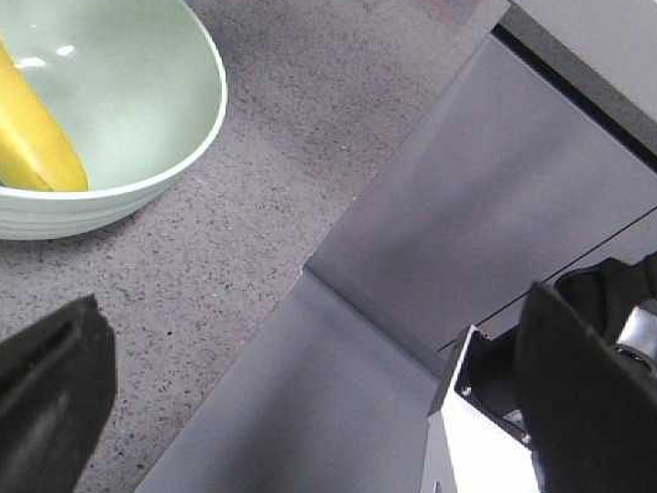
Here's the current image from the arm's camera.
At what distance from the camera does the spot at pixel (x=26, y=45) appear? About 37.5 cm
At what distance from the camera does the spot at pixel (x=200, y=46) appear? About 35.2 cm
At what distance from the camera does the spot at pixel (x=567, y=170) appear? About 100.8 cm
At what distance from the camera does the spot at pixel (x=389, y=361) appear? About 149.2 cm
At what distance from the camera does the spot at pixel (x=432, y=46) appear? About 68.9 cm
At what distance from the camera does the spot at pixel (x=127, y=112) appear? About 38.1 cm
